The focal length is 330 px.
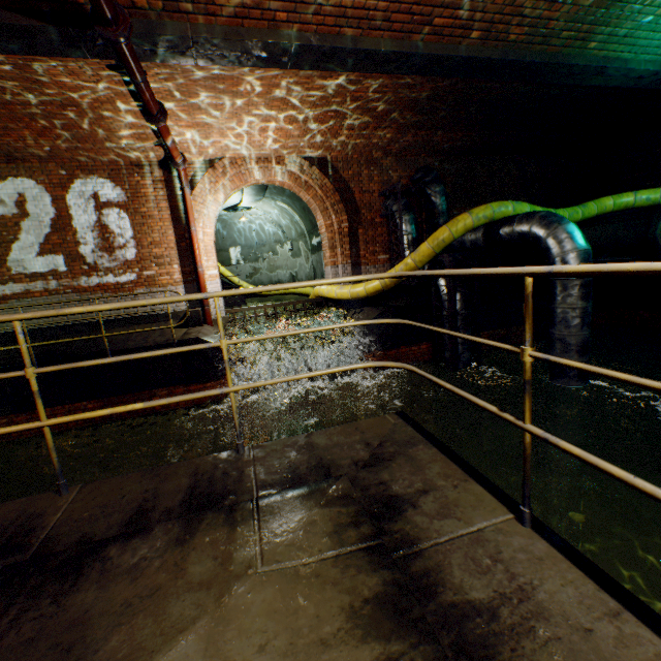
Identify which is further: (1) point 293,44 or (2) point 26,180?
(2) point 26,180

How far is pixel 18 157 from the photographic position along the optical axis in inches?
289

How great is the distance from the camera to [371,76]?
5719mm

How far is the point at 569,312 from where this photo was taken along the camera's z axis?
5.91 metres

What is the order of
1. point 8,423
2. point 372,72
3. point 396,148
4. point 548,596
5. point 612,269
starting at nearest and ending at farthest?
point 612,269 < point 548,596 < point 372,72 < point 8,423 < point 396,148

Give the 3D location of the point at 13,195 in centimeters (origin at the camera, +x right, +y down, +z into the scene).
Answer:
(-727, -310, 759)

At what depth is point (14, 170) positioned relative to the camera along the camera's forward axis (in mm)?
7531

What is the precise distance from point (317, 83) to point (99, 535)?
22.9 feet

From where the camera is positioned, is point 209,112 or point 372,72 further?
point 209,112

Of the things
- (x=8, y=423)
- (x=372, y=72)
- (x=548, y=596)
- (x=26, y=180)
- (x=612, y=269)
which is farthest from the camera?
(x=26, y=180)

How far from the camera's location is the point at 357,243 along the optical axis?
9984mm

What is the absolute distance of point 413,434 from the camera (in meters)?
2.72

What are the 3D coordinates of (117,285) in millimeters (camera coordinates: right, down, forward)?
(-5435, -1145, 8422)

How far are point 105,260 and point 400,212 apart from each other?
763cm

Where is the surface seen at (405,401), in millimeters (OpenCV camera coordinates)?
(1961, 1853, 8656)

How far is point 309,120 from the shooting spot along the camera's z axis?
7.55 metres

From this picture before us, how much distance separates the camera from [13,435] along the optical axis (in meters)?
6.38

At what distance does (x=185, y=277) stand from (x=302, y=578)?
8.69 m

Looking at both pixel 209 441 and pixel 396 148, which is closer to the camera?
pixel 209 441

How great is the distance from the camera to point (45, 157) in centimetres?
748

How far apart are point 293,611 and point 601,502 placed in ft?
34.3

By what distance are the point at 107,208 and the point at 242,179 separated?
3359mm

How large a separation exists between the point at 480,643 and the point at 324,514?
0.82 meters
